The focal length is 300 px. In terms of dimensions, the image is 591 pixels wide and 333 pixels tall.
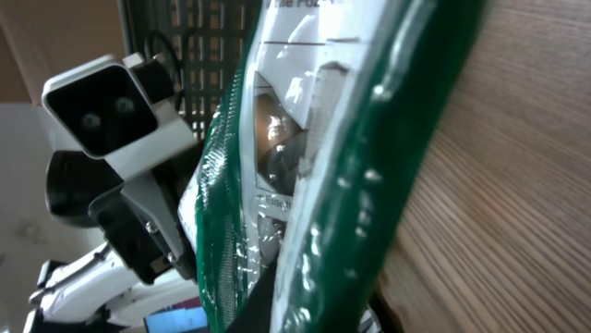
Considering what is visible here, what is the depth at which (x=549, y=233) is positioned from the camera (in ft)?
0.650

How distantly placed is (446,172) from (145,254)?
0.837 ft

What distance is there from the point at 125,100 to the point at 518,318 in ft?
1.002

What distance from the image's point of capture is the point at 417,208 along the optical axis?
0.312 meters

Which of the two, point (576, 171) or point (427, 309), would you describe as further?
point (427, 309)

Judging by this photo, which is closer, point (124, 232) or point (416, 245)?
point (124, 232)

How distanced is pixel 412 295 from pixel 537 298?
136mm

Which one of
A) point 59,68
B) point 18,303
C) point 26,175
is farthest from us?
point 18,303

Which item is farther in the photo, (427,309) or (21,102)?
(21,102)

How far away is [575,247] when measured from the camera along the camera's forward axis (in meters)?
0.186

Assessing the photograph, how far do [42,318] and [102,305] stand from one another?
6.1 centimetres

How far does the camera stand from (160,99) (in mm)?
176

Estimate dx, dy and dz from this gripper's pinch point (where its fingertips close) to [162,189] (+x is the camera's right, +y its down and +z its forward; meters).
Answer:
(-0.074, -0.021, 0.077)

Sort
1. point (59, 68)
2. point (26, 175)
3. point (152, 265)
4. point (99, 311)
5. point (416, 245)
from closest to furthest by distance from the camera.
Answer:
point (152, 265)
point (416, 245)
point (99, 311)
point (59, 68)
point (26, 175)

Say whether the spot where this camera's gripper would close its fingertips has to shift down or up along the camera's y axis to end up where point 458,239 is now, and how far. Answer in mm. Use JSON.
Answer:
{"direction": "down", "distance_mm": 31}

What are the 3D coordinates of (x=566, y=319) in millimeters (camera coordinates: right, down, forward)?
(178, 100, 193)

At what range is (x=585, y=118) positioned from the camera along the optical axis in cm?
17.7

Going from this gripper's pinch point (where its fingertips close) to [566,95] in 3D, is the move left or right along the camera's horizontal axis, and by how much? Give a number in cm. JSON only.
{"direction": "right", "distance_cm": 17.1}

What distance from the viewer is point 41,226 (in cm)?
261.2

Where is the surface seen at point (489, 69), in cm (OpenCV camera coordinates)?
(15.3, -7.4, 23.1)

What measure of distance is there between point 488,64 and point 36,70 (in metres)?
0.992

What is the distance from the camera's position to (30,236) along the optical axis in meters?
2.630

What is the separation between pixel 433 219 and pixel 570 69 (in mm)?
161

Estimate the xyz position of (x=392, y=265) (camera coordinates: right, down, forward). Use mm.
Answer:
(120, 119, 358)

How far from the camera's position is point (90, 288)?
0.347 metres

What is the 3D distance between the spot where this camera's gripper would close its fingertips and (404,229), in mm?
272

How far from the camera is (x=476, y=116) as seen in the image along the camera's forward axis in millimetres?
243
